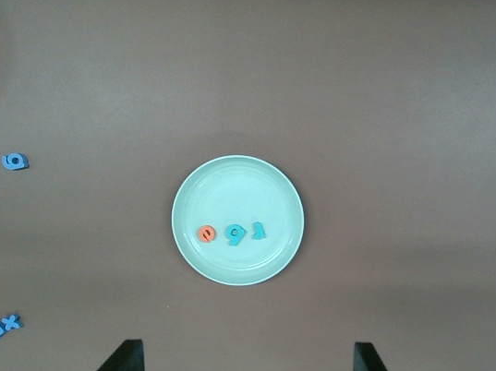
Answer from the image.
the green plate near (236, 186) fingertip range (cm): 40
